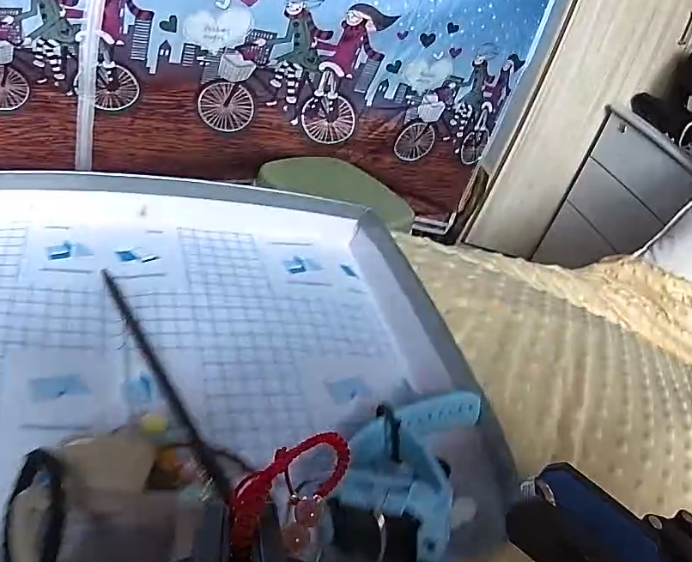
> Which is closest to the camera between the point at <228, 343> and the point at <583, 431>? Tell me briefly.
The closer one is the point at <228, 343>.
> Range to the point at <324, 215> (centimetres)? Tell me briefly.
The depth is 36.9 centimeters.
> For this image, is the camera closer to the point at <165, 345> or not, when compared with the point at <136, 486>? Yes or no?
no
> Tell me: the point at <603, 444> or the point at <51, 101>, which is nearer the camera? Tell me briefly.
It's the point at <603, 444>.
